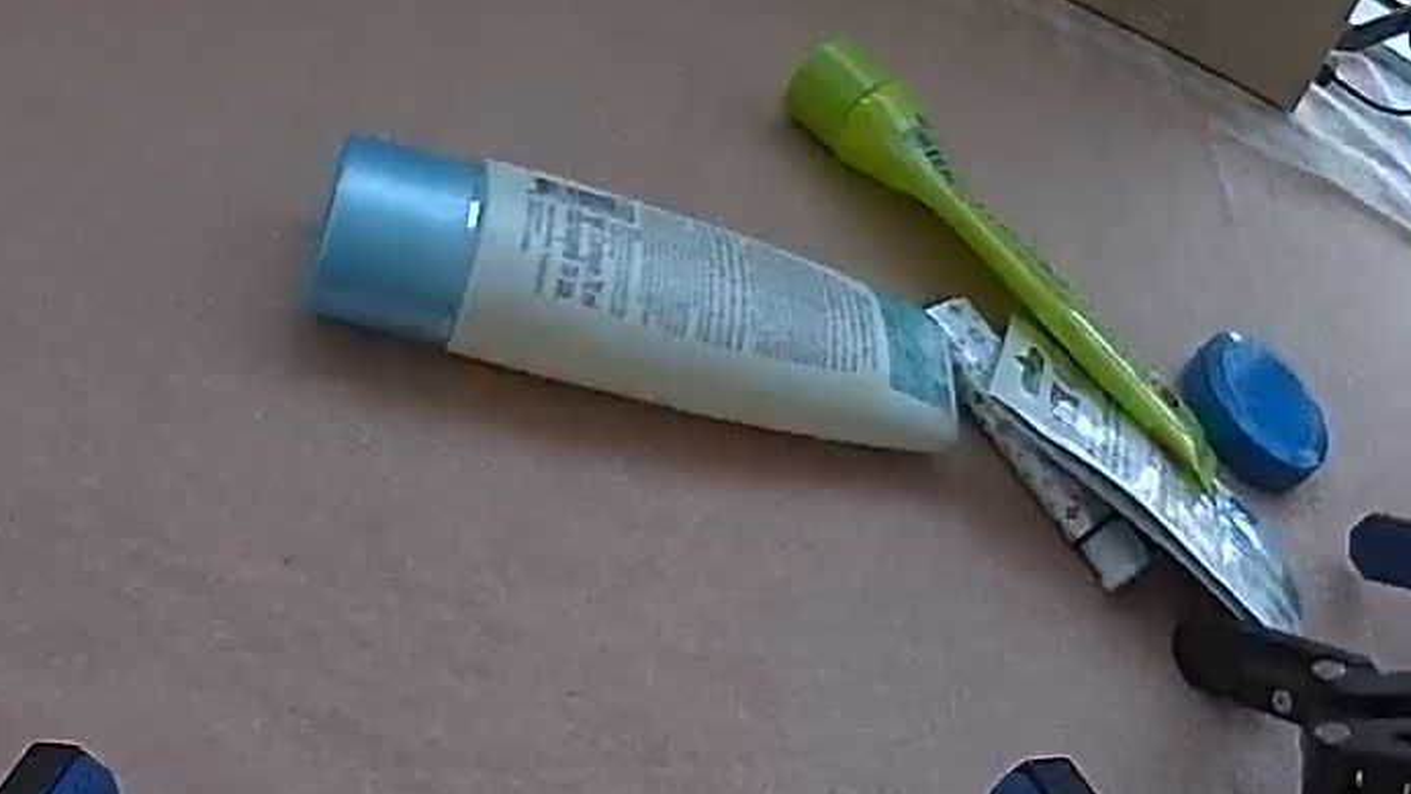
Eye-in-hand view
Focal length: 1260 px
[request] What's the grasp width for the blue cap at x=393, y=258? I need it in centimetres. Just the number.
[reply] 2.9
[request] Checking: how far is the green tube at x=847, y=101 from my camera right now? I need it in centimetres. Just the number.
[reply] 31.8
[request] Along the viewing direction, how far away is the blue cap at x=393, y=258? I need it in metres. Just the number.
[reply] 0.234
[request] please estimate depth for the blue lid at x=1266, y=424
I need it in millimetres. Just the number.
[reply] 308
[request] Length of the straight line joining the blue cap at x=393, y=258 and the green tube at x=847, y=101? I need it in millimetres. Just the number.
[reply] 146
